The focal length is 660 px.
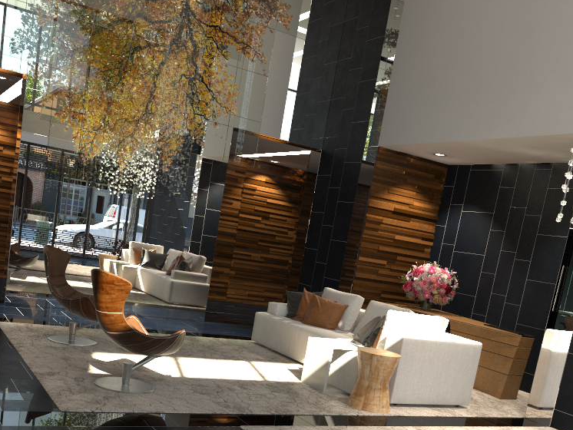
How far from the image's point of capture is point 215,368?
6.38m

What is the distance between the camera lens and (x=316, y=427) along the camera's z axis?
189 inches

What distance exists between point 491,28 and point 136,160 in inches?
168

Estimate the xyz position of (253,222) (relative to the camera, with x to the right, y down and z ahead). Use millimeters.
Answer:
(-647, 159, 13335)

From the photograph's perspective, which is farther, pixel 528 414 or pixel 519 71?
pixel 519 71

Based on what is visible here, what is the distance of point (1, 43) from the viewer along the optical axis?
26.9ft

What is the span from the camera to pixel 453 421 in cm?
584

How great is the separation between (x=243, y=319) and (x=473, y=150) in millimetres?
4373

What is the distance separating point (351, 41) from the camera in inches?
409

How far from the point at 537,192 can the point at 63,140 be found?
5.95 meters

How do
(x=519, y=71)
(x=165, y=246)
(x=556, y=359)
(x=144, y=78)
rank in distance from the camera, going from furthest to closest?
1. (x=165, y=246)
2. (x=144, y=78)
3. (x=519, y=71)
4. (x=556, y=359)

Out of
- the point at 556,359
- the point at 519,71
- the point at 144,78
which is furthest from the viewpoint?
the point at 144,78

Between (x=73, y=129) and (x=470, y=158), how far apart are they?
5.15 metres

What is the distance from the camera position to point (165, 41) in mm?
8271

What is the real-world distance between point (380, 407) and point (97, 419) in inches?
102

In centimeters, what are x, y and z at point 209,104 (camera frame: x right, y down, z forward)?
(-96, -133, 859)

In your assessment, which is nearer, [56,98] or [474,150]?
[56,98]

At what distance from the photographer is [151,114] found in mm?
8208

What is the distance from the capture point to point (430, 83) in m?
8.72

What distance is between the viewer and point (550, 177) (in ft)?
27.9

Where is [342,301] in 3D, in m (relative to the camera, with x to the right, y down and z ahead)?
(0.67, 1.03, 7.90)

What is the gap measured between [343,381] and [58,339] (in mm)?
2883
